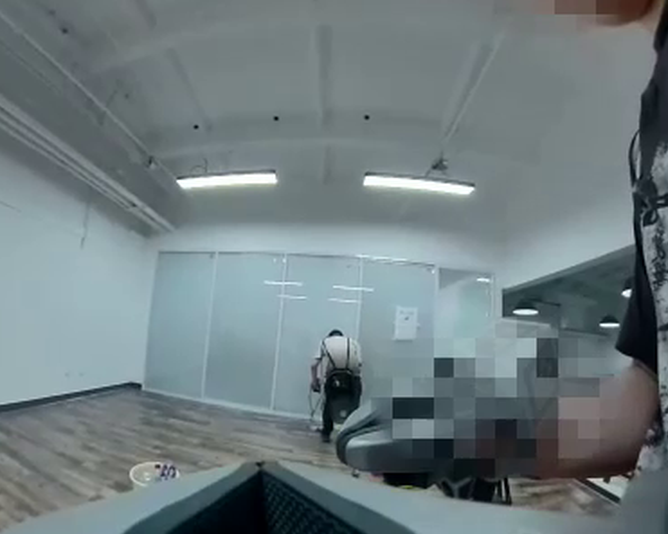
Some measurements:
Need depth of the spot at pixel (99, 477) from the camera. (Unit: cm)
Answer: about 95.7cm
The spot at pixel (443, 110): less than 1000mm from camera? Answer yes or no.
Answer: no
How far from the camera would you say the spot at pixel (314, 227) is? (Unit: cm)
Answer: about 412.5cm
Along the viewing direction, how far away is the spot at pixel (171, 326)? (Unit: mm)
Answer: about 3598mm
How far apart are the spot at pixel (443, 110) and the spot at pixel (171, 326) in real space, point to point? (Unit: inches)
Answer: about 182.1in
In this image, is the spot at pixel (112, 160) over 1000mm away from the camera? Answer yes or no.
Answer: yes
